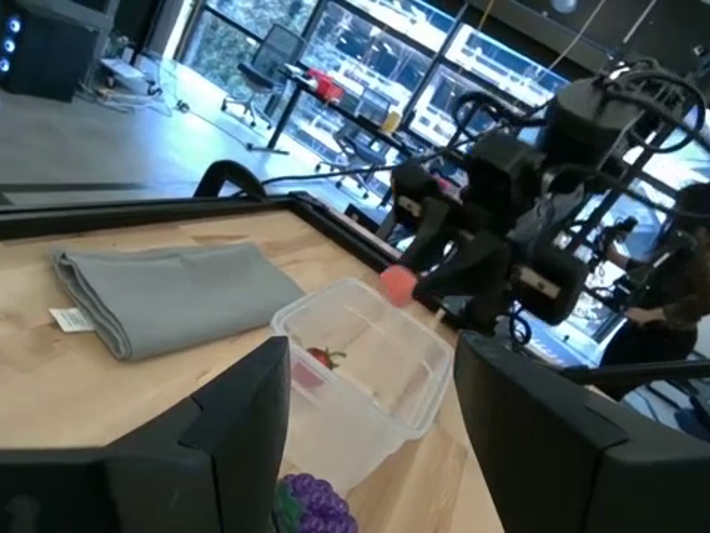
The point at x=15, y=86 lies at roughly two thousand six hundred fifty-four millimetres from the camera.
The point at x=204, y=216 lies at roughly six hundred two millimetres from the camera.
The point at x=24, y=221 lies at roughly three hundred seventy-one millimetres from the camera.
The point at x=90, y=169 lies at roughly two thousand three hundred ninety-six millimetres from the camera.
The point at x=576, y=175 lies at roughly four hundred millimetres from the camera.
